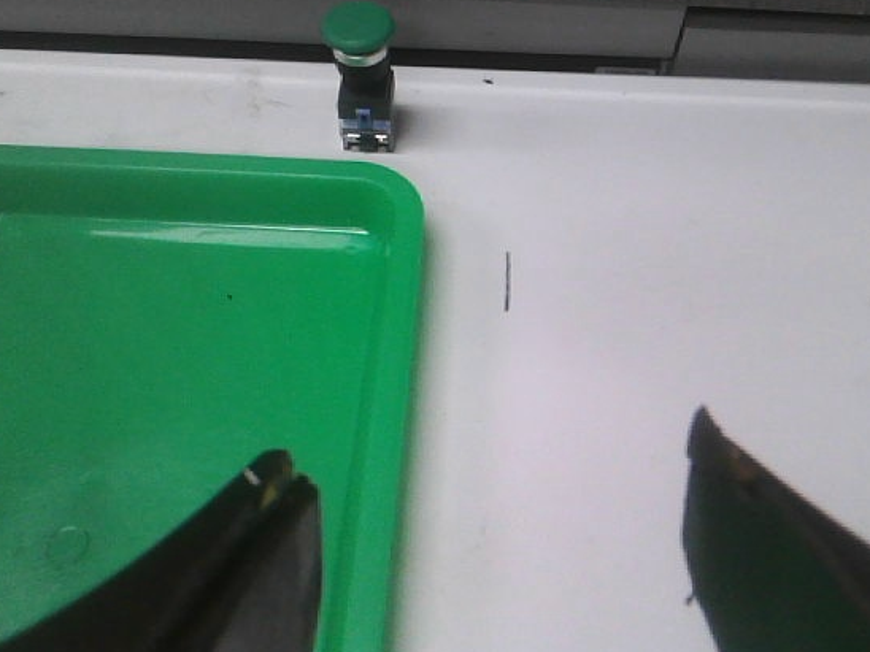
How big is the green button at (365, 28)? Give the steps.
Physical size ≈ 3.7 cm
Edge pixels: (321, 28), (394, 28)
Apparent size = 394 − 321 = 73 px
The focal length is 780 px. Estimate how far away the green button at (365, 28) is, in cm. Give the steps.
Distance = focal length × physical size / apparent size = 780 × 3.7 / 73 = 39.5 cm
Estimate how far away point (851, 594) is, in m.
0.072
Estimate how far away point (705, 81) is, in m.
0.495
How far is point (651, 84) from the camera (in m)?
0.491
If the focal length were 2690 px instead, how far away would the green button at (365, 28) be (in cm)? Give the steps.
Distance = focal length × physical size / apparent size = 2690 × 3.7 / 73 = 136.3 cm
